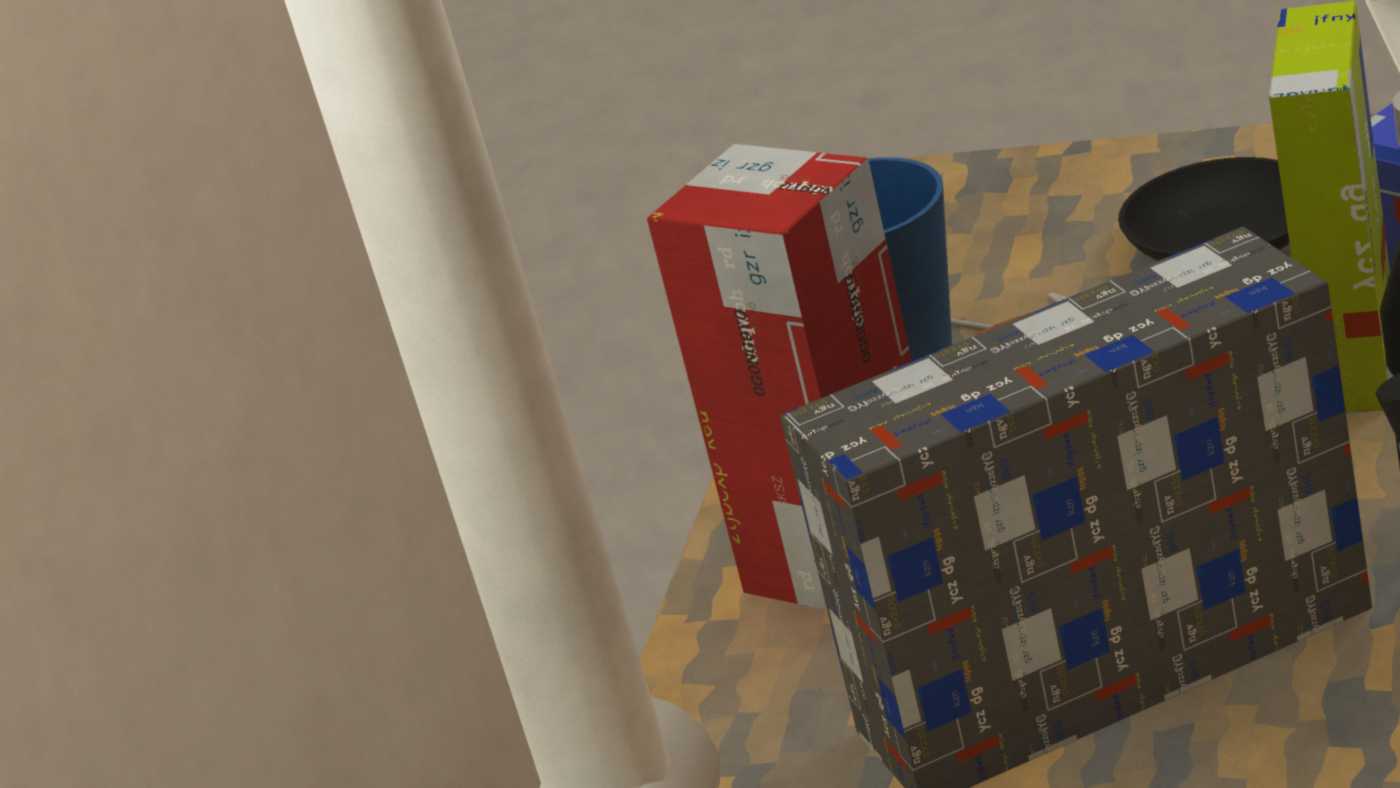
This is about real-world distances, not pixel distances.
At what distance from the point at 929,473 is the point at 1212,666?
0.177m

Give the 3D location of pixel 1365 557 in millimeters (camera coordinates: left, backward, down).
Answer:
(-280, -1293, 69)

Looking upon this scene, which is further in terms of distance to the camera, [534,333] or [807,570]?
[807,570]

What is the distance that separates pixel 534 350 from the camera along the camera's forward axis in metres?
0.973

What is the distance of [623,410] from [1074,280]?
1788 millimetres

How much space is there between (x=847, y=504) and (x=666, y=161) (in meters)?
2.729

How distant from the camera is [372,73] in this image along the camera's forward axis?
0.912 m

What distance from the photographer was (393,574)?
1.824 metres

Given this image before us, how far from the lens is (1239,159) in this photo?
5.351 feet

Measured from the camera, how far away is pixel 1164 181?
1.633 m

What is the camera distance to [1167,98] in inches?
147.03

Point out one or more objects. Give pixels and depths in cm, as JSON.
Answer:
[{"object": "box", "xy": [775, 329], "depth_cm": 131.7}]

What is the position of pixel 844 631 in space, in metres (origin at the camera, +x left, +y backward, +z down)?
(-0.059, -1.266, 0.098)

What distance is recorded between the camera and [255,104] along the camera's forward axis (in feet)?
5.541

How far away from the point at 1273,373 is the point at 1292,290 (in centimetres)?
3.5

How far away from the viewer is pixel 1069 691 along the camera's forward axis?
126.1cm

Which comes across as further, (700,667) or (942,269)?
(942,269)

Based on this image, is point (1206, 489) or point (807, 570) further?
point (807, 570)
